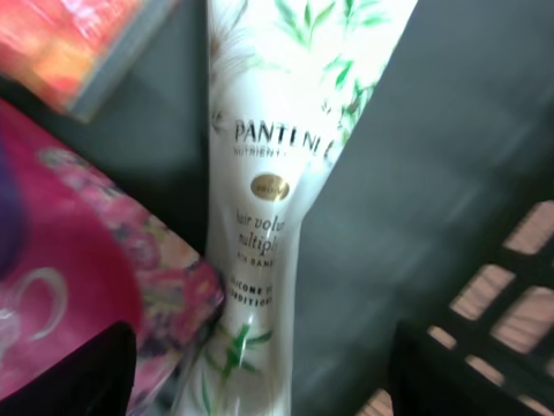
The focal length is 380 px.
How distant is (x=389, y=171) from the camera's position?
0.565 feet

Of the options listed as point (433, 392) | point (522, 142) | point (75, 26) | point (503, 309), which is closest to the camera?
point (433, 392)

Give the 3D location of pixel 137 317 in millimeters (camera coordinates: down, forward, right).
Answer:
(34, 114, -43)

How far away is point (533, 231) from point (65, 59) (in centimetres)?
19.3

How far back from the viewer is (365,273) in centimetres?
17.7

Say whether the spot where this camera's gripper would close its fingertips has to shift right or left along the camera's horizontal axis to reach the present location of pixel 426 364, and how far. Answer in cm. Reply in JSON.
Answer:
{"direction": "right", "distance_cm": 3.6}

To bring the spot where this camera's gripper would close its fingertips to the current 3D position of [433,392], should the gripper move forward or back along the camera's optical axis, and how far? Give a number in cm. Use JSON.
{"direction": "back", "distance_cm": 3.1}

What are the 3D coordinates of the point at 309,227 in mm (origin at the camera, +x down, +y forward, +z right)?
(9, 170, 15)

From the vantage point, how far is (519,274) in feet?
0.510

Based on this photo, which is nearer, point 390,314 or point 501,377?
point 501,377

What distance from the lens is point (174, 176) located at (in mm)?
156

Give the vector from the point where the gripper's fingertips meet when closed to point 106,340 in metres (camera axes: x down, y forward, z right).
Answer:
(-0.005, -0.015, -0.031)

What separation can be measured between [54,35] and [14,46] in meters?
0.014

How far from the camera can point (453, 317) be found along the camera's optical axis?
16.6cm

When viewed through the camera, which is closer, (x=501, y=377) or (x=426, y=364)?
(x=426, y=364)

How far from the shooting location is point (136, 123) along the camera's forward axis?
0.151 meters

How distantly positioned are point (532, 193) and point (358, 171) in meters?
0.080

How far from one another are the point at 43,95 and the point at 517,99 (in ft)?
0.649

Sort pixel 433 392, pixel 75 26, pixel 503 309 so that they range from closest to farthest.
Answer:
pixel 433 392
pixel 75 26
pixel 503 309

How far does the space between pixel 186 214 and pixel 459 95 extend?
0.436 feet

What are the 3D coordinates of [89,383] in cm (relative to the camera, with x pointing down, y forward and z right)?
(3.4, 7.0, -3.6)

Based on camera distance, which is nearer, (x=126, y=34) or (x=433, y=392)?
(x=433, y=392)

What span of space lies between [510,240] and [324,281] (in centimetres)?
8.2

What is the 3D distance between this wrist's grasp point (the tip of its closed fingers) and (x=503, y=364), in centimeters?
10.0

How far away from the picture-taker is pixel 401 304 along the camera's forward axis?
0.179 m

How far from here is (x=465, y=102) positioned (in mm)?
173

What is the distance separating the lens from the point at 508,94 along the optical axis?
176 millimetres
